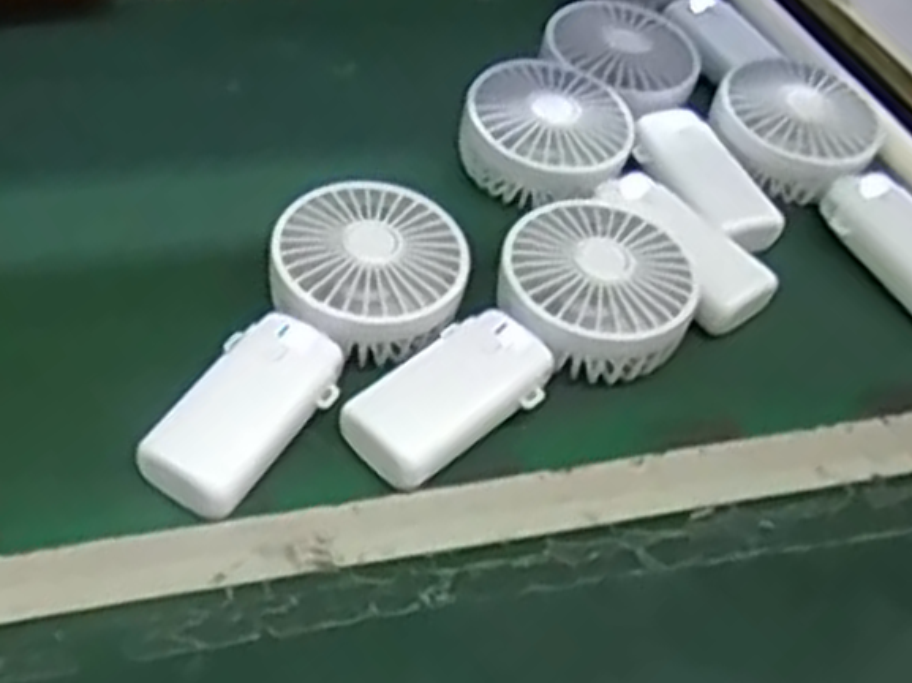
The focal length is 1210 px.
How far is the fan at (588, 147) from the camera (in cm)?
63.3
